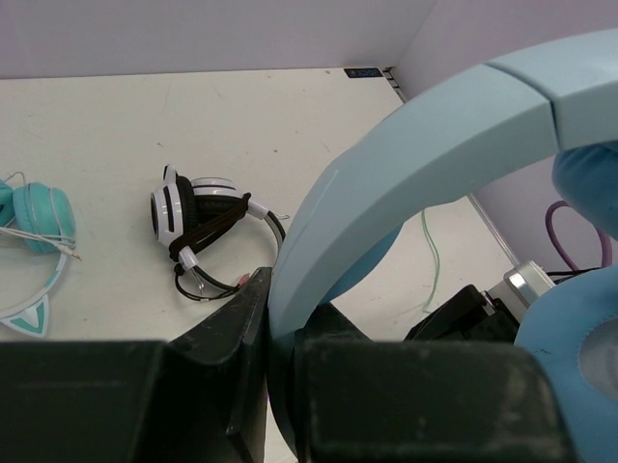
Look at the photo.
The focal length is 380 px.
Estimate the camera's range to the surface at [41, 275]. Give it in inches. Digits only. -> 19.1
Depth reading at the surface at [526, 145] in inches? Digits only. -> 2.4
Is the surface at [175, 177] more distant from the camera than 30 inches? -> Nope
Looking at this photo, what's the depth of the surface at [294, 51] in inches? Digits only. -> 32.2
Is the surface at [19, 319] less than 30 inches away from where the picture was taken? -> Yep
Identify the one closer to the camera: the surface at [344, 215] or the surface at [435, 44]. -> surface at [344, 215]
